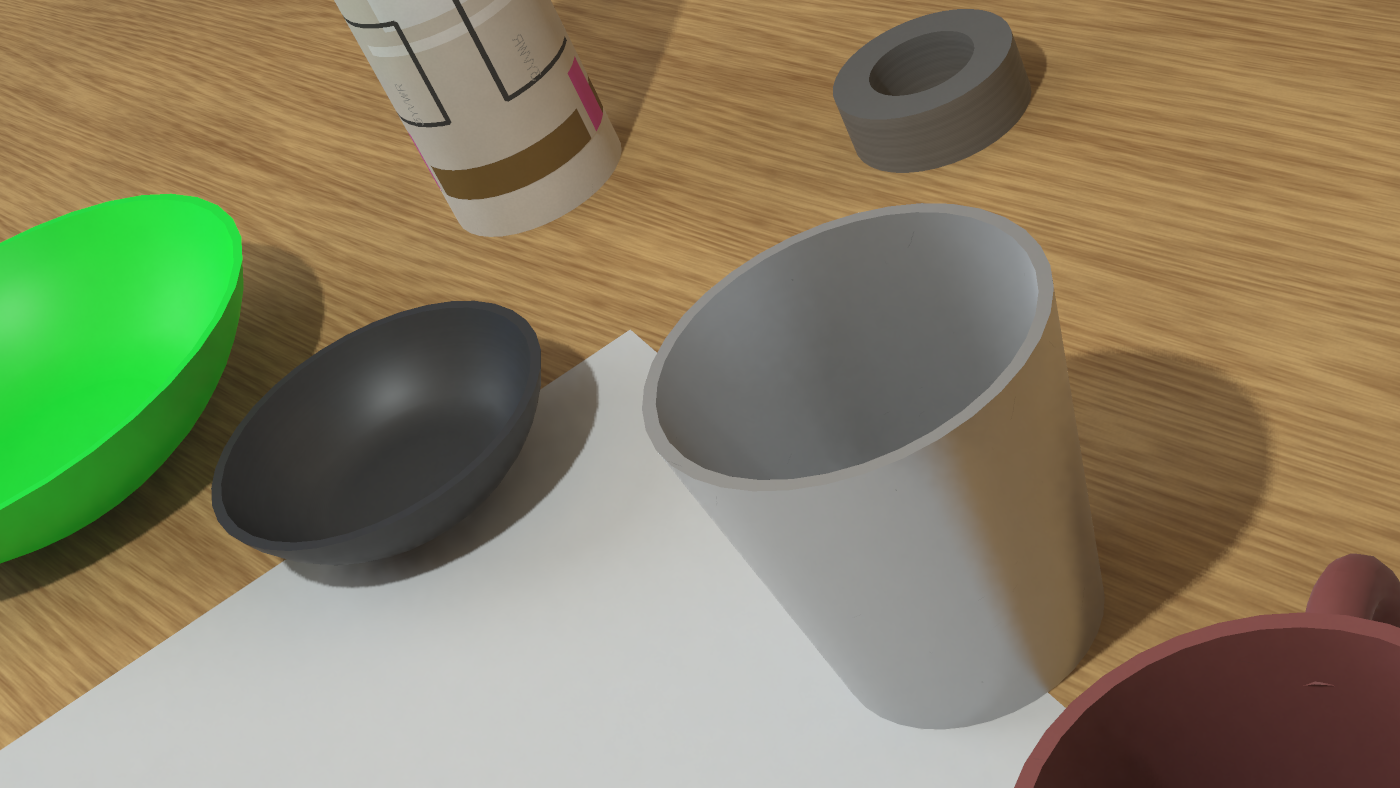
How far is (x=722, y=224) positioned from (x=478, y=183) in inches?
3.30

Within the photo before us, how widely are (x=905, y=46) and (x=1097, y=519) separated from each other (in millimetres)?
208

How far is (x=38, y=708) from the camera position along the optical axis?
1.932 ft

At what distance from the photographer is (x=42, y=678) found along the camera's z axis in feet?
1.966

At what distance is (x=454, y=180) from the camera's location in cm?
68.0

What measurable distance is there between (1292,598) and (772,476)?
0.365 ft

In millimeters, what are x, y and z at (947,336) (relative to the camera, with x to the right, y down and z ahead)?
(53, -12, 468)

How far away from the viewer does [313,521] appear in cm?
59.5

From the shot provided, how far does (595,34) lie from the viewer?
774 millimetres

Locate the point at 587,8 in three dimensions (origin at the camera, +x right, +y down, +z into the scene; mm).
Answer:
(-41, -140, 793)

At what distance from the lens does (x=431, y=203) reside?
72.4cm

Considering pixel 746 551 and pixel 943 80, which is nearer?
pixel 746 551

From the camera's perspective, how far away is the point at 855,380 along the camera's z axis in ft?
1.566

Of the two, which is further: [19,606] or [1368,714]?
[19,606]

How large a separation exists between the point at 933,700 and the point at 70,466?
0.269 m

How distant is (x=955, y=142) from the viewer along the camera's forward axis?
2.019ft

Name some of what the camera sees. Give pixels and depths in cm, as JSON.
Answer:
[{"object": "bowl", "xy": [382, 436], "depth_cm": 61.6}]

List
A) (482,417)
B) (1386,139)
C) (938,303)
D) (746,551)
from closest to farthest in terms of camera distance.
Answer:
1. (746,551)
2. (938,303)
3. (1386,139)
4. (482,417)
